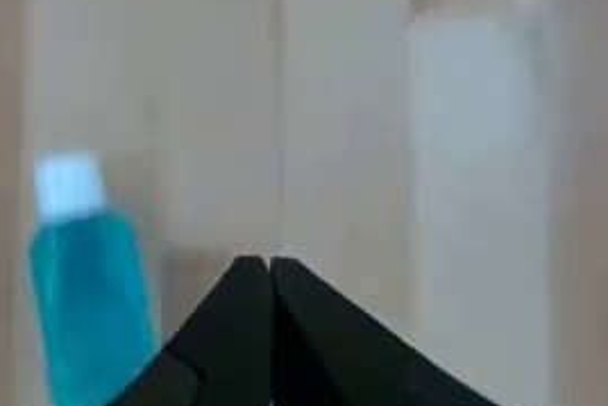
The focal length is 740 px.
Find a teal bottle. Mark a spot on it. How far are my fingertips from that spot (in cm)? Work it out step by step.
Where the fingertips would meet: at (268, 286), depth ~ 10.9 cm
Teal bottle: at (89, 282), depth ~ 25.0 cm
Ahead = object depth - fingertip depth = 25.0 - 10.9 = 14.1 cm
Right of the fingertips ~ -4.7 cm
Down from the fingertips ~ 2.2 cm
Total distance = sqrt(ahead**2 + right**2 + down**2) = sqrt(14.1**2 + (-4.7)**2 + 2.2**2) = 15.0 cm
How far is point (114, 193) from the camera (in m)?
0.263
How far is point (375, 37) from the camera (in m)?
0.253
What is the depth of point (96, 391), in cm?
24.9
